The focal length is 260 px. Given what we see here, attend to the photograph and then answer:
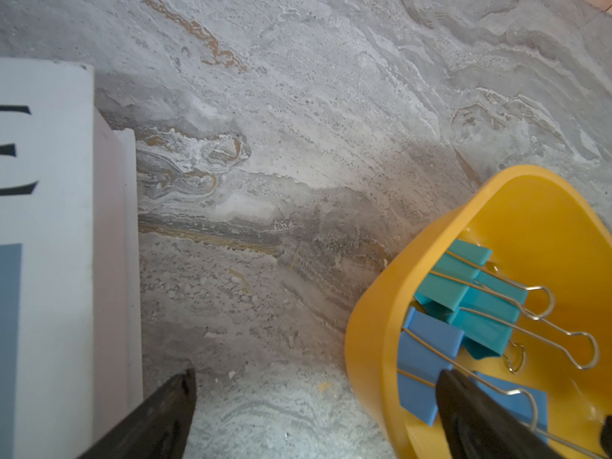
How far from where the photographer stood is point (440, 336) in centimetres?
13.8

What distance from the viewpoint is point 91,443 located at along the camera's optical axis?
0.265 ft

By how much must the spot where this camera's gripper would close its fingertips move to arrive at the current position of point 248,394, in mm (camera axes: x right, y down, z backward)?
(-34, 27, -38)

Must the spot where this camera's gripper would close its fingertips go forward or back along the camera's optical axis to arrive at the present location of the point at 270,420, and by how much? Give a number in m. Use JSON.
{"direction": "forward", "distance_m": 0.037}

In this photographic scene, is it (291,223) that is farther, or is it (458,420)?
(291,223)

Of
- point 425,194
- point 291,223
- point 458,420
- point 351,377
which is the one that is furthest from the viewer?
point 425,194

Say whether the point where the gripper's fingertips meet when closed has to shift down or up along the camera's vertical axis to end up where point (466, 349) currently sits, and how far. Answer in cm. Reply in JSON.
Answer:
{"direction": "down", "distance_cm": 2.1}

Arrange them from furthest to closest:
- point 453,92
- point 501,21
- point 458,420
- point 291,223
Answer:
point 501,21 > point 453,92 > point 291,223 > point 458,420

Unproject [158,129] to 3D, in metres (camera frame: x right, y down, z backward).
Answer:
(-0.082, -0.052, -0.148)

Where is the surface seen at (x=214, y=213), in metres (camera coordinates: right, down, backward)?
(-0.051, -0.008, -0.146)

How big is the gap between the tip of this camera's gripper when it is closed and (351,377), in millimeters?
46

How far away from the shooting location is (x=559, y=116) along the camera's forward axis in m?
0.248

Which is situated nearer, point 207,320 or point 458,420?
point 458,420

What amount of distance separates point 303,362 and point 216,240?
3.10 inches

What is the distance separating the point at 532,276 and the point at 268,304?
170 mm

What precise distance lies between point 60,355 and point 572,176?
0.374 m

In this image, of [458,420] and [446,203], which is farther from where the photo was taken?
[446,203]

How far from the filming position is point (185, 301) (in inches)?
5.28

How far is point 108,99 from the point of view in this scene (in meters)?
0.145

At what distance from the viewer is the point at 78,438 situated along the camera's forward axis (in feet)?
0.263

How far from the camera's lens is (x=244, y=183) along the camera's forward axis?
0.504ft

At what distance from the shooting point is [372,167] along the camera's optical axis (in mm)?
178

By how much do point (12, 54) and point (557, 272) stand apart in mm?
321

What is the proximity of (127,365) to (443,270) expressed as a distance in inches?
6.80

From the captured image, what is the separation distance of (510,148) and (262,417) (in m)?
0.271

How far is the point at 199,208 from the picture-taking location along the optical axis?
145 millimetres

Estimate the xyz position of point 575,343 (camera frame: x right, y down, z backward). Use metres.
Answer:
(0.180, 0.071, -0.162)
